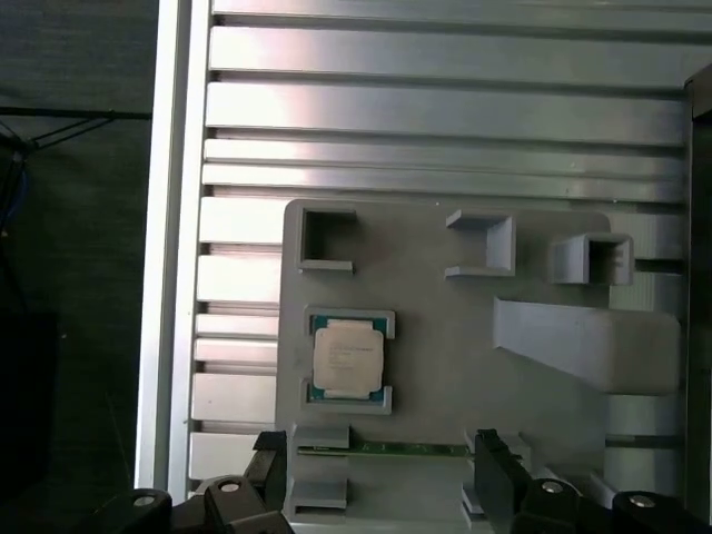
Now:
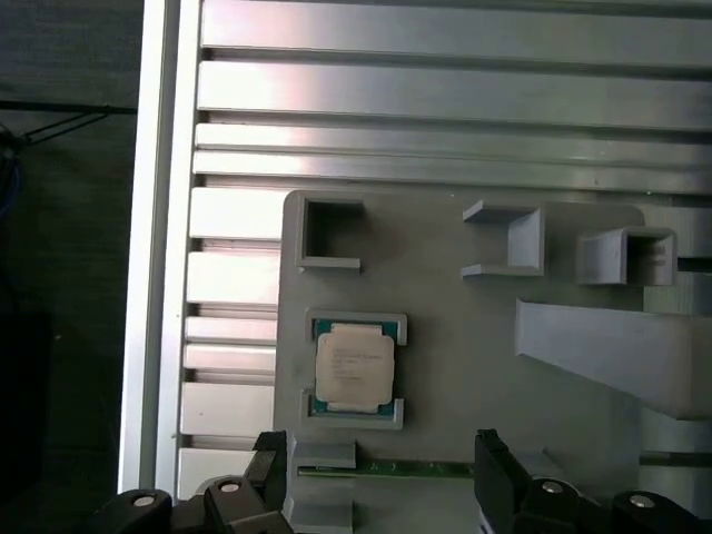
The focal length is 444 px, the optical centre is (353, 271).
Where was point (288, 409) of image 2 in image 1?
[289, 397]
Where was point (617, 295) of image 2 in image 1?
[588, 293]
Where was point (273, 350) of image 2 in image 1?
[275, 344]
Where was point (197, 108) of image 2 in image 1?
[206, 125]
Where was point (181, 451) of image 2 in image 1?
[192, 434]
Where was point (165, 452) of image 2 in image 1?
[177, 437]
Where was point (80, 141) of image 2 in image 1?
[85, 145]
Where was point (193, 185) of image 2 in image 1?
[202, 195]
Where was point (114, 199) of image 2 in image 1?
[118, 202]
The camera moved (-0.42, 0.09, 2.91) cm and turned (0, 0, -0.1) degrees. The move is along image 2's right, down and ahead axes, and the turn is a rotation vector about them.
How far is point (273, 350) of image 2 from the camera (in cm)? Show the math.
Match in image 1: (275, 344)
Lens distortion: small
Corrected for the turn = (275, 344) rotated by (0, 0, 0.1) degrees = (275, 344)
Parallax in y = 344 - 350 = -6 px, too small to triangulate
Depth ≈ 26.9 cm
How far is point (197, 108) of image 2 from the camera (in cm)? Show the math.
Match in image 1: (206, 125)
Lens distortion: small
Corrected for the turn = (206, 125) rotated by (0, 0, 0.1) degrees = (206, 125)
Parallax in y = 125 - 108 = 17 px
Pixels from centre = 125 - 271 = -146 px
Depth = (focal length × move down - pixels from centre × move ahead) / parallax = (444 × 0.09 - (-146) × 2.91) / 17 = (39.96 - (-424.86)) / 17 = 464.82 / 17 = 27.3 cm
